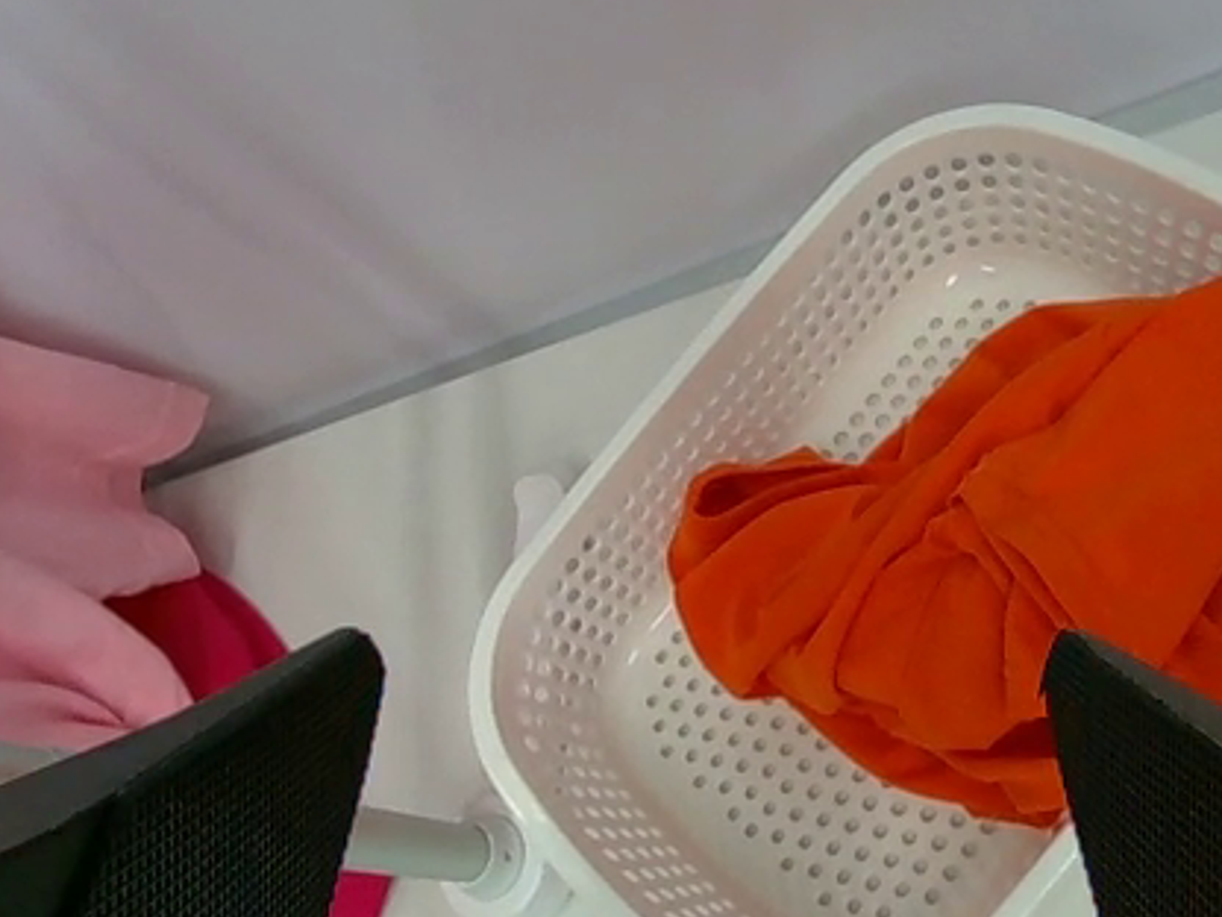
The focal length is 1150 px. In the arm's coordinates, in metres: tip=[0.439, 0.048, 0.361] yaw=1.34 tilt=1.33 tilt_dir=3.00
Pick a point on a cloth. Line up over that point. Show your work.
Cloth: pixel (1170, 474)
Going straight down, the gripper lands at: (1036, 900)
Error right in the image ≈ 0.069 m
Error up in the image ≈ 0.117 m
Image right, in the arm's axes = (cos(yaw), sin(yaw)) = (cos(1.34), sin(1.34)) = (0.229, 0.973)
Image up, in the arm's axes = (-sin(yaw), cos(yaw)) = (-0.973, 0.229)
Move = error right * image right + error up * image up = 0.069 * (0.229, 0.973) + 0.117 * (-0.973, 0.229) = (-0.098, 0.094) m
Goal = tip + move = (0.439, 0.048) + (-0.098, 0.094) = (0.341, 0.142) m
Length of the move = sqrt((-0.098)^2 + 0.094^2) = 0.136 m
Lined up before the move (within 0.02 m)? 0.136 >= 0.02, so no
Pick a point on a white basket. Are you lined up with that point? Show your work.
White basket: pixel (818, 903)
Going straight down, the gripper lands at: (1036, 900)
Error right in the image ≈ -0.087 m
Error up in the image ≈ 0.001 m
Image right, in the arm's axes = (cos(yaw), sin(yaw)) = (cos(1.34), sin(1.34)) = (0.229, 0.973)
Image up, in the arm's axes = (-sin(yaw), cos(yaw)) = (-0.973, 0.229)
Move = error right * image right + error up * image up = -0.087 * (0.229, 0.973) + 0.001 * (-0.973, 0.229) = (-0.021, -0.084) m
Goal = tip + move = (0.439, 0.048) + (-0.021, -0.084) = (0.418, -0.036) m
Length of the move = sqrt((-0.021)^2 + (-0.084)^2) = 0.087 m
Lined up (within 0.02 m)? 0.087 >= 0.02, so no
